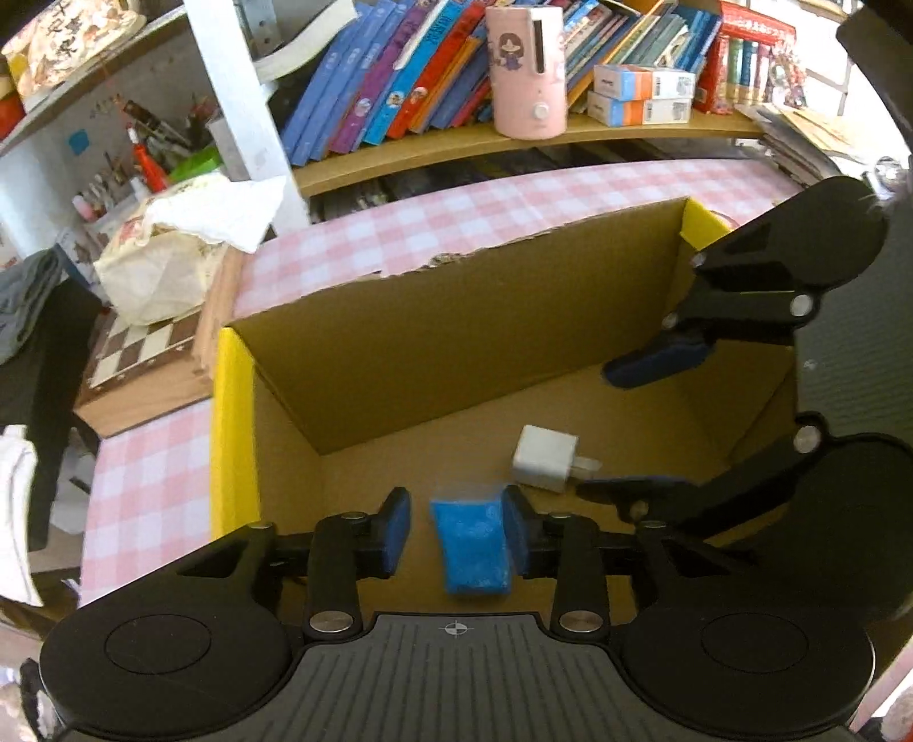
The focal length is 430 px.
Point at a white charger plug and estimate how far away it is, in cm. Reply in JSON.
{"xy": [545, 457], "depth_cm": 20.8}
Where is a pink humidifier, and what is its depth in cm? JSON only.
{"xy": [527, 69], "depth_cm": 34.4}
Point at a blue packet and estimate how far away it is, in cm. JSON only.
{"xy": [471, 541], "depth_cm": 19.6}
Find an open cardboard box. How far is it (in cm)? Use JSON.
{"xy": [433, 319], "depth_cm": 19.6}
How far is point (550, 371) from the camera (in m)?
0.26
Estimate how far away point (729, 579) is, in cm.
6.3
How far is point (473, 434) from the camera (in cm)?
25.3
